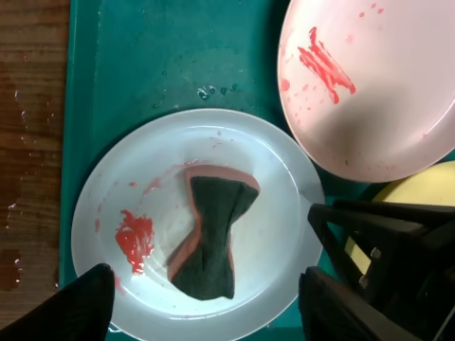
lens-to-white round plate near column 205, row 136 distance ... 221 millimeters
